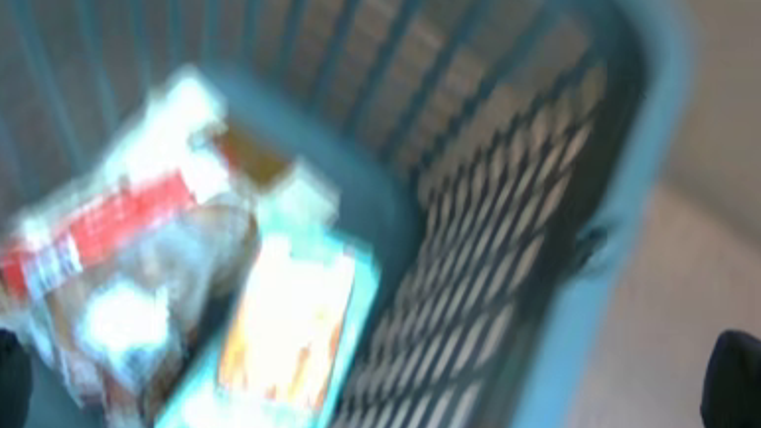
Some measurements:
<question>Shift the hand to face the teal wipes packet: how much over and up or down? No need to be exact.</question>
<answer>Left 5 cm; down 18 cm</answer>
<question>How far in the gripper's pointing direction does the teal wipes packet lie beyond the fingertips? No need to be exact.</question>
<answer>15 cm</answer>
